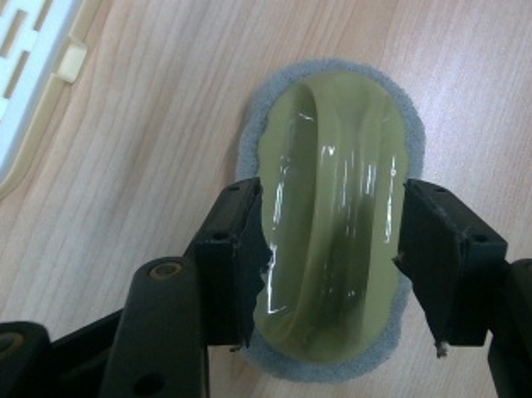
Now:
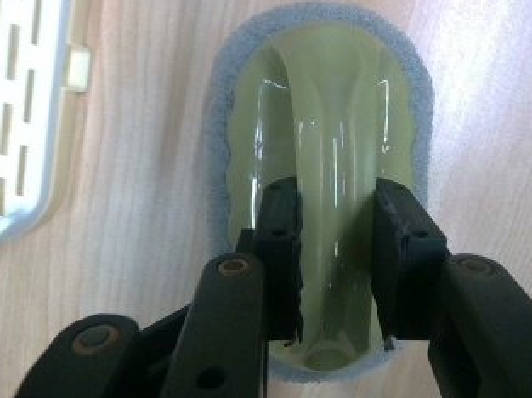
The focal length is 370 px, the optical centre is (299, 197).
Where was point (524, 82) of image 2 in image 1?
[466, 137]
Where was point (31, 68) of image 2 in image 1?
[26, 50]
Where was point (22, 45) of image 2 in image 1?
[24, 29]
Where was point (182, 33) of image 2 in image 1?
[178, 49]
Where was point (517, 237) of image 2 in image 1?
hidden
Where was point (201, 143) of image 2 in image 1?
[177, 148]
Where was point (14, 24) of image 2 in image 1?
[21, 10]
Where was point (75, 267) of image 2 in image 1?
[14, 256]
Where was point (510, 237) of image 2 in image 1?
hidden
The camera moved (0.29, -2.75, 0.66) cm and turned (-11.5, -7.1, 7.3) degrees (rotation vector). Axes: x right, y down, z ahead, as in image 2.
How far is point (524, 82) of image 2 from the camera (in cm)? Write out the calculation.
Match in image 1: (466, 137)
Lens distortion: small
With the camera's turn undone = (466, 137) rotated by (11.5, 7.1, -7.3) degrees = (522, 23)
Disparity in y = 23 - 82 = -59 px
Pixels from centre = 23 - 197 = -174 px
Depth = (focal length × move down - pixels from centre × move ahead) / disparity = (370 × (-2.75) - (-174) × 0.66) / (-59) = (-1017.5 - (-114.84)) / (-59) = -902.66 / (-59) = 15.3 cm
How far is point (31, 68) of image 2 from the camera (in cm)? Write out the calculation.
Match in image 1: (26, 50)
Lens distortion: small
With the camera's turn undone = (26, 50) rotated by (11.5, 7.1, -7.3) degrees = (50, 8)
Disparity in y = 8 - 68 = -60 px
Pixels from centre = 8 - 197 = -189 px
Depth = (focal length × move down - pixels from centre × move ahead) / disparity = (370 × (-2.75) - (-189) × 0.66) / (-60) = (-1017.5 - (-124.74)) / (-60) = -892.76 / (-60) = 14.9 cm
